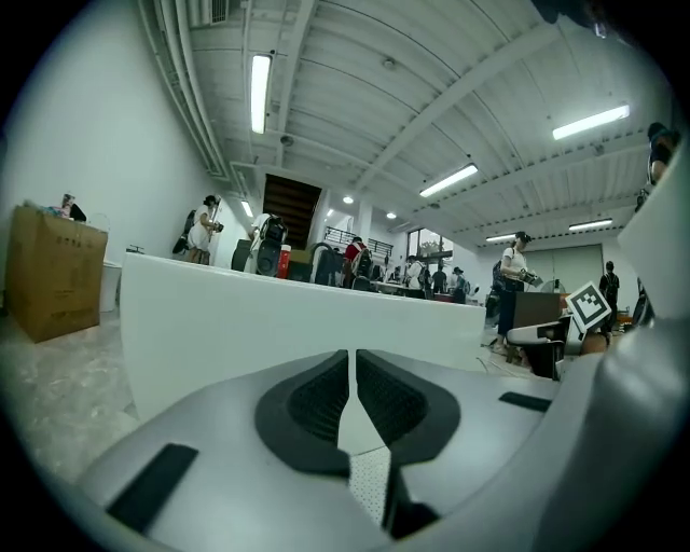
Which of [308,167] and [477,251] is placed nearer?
[308,167]

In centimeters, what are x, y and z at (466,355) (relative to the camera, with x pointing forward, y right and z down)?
(62.6, 56.4, 38.7)

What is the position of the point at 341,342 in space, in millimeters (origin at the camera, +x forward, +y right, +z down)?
(380, -16, 167)

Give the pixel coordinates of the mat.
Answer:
(371, 481)

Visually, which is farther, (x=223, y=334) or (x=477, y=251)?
(x=477, y=251)

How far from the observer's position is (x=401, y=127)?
1.794 meters

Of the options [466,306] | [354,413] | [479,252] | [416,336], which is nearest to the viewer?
[354,413]

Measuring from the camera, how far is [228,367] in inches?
10.90

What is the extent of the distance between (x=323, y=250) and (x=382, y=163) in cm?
201.7

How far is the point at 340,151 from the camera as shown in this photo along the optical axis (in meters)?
2.248

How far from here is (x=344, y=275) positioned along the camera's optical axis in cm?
276.6

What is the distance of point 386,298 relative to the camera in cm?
43.5

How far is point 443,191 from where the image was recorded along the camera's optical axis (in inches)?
117.18

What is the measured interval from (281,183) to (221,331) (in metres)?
3.976

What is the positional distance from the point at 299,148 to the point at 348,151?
2.957 ft

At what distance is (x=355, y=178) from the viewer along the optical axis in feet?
10.537

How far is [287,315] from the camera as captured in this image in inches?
13.08

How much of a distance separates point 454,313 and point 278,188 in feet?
13.319
